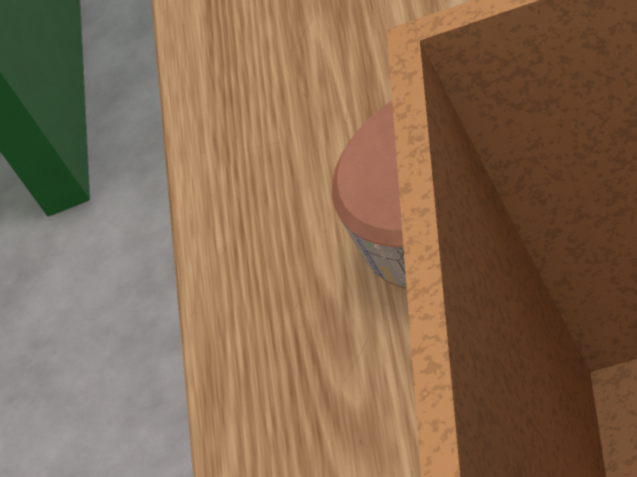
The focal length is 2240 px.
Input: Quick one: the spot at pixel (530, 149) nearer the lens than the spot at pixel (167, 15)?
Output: yes
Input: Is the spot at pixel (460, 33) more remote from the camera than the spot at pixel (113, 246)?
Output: no
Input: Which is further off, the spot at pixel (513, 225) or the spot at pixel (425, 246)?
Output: the spot at pixel (513, 225)
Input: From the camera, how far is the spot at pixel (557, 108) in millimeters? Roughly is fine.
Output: 697 millimeters
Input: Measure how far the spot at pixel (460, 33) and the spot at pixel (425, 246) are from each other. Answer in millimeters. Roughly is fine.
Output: 87 millimeters
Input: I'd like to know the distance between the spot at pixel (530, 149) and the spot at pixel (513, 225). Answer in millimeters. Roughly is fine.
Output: 32 millimeters
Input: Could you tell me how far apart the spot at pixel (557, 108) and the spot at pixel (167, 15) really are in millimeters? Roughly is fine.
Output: 370 millimeters
